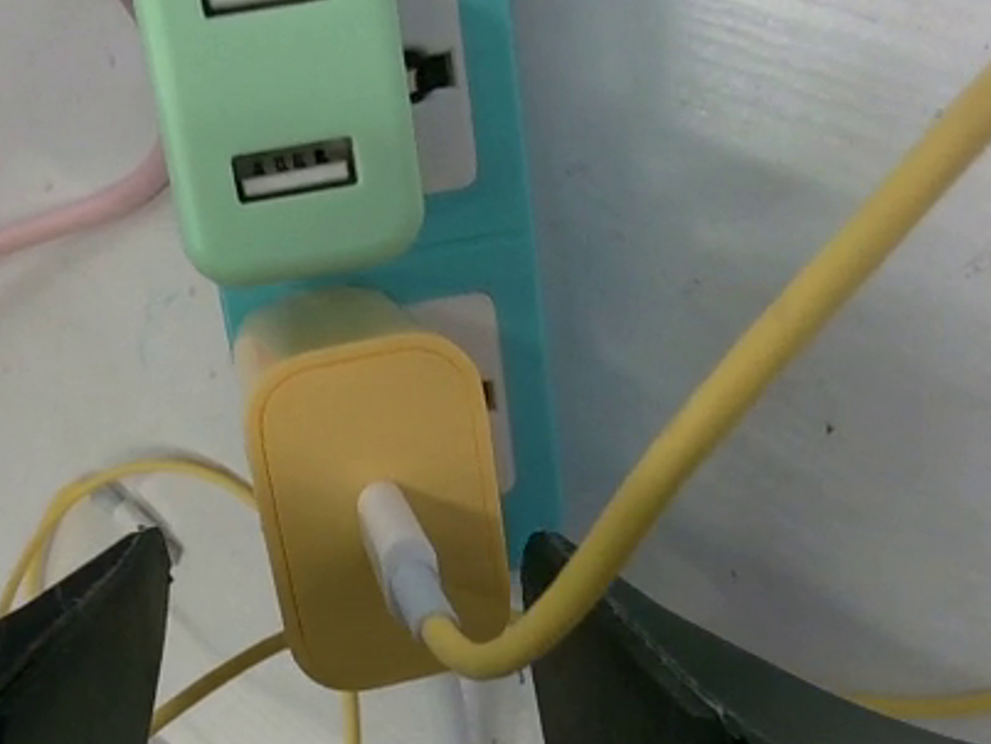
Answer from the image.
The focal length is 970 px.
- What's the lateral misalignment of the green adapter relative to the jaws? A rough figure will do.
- Left 6 mm
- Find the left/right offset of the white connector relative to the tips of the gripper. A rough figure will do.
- Right 7 mm
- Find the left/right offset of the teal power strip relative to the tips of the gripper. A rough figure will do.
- Right 19 mm
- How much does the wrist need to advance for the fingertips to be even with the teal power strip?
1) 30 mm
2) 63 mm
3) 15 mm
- 1
